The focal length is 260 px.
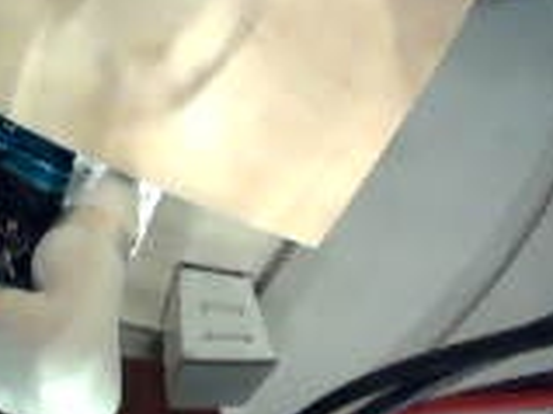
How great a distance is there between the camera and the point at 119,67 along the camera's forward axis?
0.830 feet

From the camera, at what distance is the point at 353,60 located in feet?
1.054

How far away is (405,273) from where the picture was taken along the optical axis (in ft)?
2.473

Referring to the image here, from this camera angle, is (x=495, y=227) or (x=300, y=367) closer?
(x=495, y=227)

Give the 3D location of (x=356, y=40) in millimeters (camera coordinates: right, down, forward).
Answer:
(109, -230, 306)

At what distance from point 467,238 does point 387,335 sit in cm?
38.8

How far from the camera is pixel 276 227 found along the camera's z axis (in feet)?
1.410

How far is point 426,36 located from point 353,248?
2.516 feet

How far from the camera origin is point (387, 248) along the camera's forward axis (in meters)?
0.832

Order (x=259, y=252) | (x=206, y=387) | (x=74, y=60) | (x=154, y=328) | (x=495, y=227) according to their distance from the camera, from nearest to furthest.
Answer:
(x=74, y=60)
(x=495, y=227)
(x=206, y=387)
(x=259, y=252)
(x=154, y=328)

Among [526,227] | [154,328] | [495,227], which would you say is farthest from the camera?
[154,328]

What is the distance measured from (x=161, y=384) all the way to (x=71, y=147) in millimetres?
1449

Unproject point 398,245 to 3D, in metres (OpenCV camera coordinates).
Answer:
(0.397, 0.131, 0.801)

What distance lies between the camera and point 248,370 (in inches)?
38.67

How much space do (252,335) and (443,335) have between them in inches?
29.99

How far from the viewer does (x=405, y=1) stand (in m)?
0.288

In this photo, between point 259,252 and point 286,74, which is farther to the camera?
point 259,252

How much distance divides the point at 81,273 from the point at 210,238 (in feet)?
3.586

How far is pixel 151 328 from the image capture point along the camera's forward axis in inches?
58.87

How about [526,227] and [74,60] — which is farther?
[526,227]

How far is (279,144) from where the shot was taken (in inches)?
14.08

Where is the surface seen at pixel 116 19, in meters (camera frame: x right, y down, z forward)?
(-0.187, -0.206, 0.223)

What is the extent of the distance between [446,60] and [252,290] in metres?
1.348
